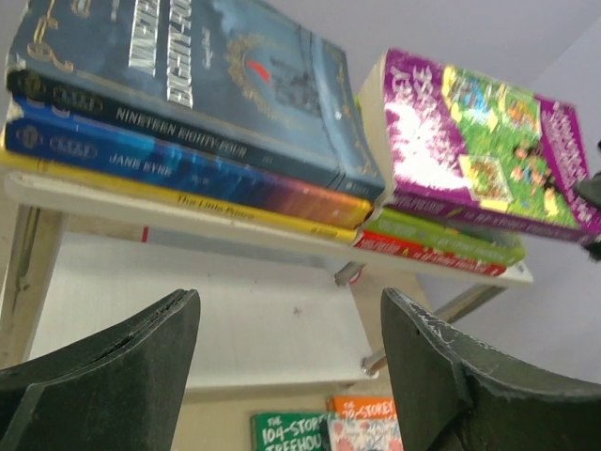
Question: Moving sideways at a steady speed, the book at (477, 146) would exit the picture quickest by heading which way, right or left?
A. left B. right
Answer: B

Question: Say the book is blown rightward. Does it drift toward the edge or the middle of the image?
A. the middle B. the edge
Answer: B

